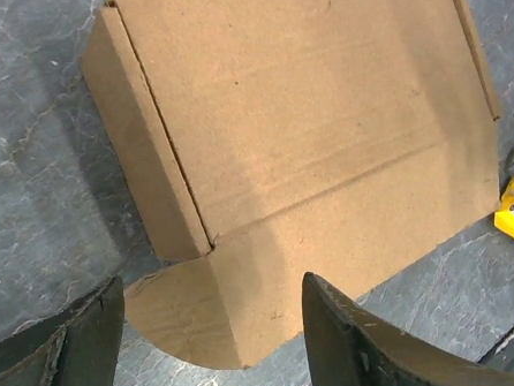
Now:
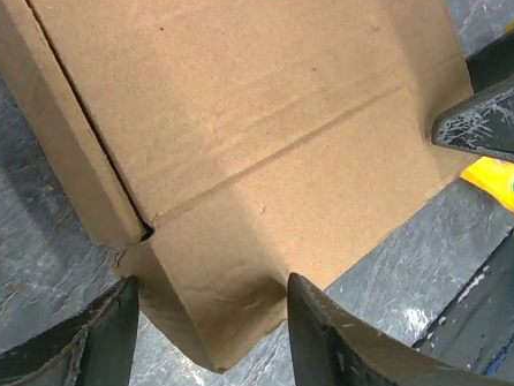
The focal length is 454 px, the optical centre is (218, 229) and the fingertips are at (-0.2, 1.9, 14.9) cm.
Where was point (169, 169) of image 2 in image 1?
[232, 198]
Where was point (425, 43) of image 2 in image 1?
[460, 107]
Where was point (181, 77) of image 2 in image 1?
[248, 123]
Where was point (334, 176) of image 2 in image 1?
[364, 218]
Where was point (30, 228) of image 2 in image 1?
[110, 248]
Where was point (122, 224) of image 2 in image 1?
[192, 240]
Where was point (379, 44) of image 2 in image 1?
[418, 106]
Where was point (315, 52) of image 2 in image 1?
[361, 110]
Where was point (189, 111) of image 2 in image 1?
[252, 151]
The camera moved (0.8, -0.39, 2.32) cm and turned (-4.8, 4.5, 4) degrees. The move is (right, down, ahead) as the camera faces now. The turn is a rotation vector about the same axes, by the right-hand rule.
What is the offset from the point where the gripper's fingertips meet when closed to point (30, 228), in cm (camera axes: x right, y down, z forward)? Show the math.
Match in image 1: (110, 248)
Lens distortion: small
Corrected for the turn = (110, 248) rotated by (4.8, -4.5, -4) degrees = (72, 219)
Parallax in x = 72 − 30 = 42 px
Pixels from centre = 72 − 218 = -146 px
Depth = (focal length × move right − pixels from centre × move ahead) / parallax = (454 × 0.8 − (-146) × 2.32) / 42 = (363.2 − (-338.72)) / 42 = 701.92 / 42 = 16.7 cm
Right of the camera = (x − centre x) × depth / focal length = (30 − 218) × 16.7 / 454 = -6.9 cm
Down from the camera = (y − centre y) × depth / focal length = (228 − 229) × 16.7 / 454 = 0.0 cm
Offset = (right, down, depth) − fingertips = (-6.9, 0.0, 16.7) − (-0.2, 1.9, 14.9) = (-6.7, -1.9, 1.8) cm
Between the fingers? no
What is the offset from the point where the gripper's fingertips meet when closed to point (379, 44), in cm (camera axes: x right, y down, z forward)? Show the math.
Match in image 1: (418, 106)
Lens distortion: small
Corrected for the turn = (418, 106) rotated by (4.8, -4.5, -4) degrees = (371, 56)
Parallax in y = 56 − 44 = 12 px
Pixels from centre = 56 − 229 = -173 px
Depth = (focal length × move down − pixels from centre × move ahead) / parallax = (454 × (-0.39) − (-173) × 2.32) / 12 = (-177.06 − (-401.36)) / 12 = 224.3 / 12 = 18.7 cm
Right of the camera = (x − centre x) × depth / focal length = (379 − 218) × 18.7 / 454 = 6.6 cm
Down from the camera = (y − centre y) × depth / focal length = (44 − 229) × 18.7 / 454 = -7.6 cm
Offset = (right, down, depth) − fingertips = (6.6, -7.6, 18.7) − (-0.2, 1.9, 14.9) = (6.8, -9.5, 3.8) cm
Between the fingers? no
